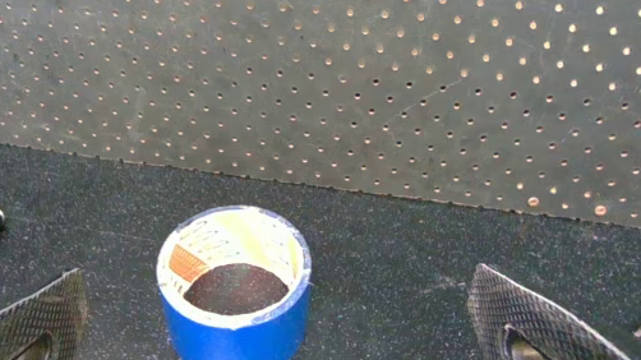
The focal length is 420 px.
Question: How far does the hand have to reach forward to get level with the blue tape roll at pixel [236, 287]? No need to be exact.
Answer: About 4 inches, forward only.

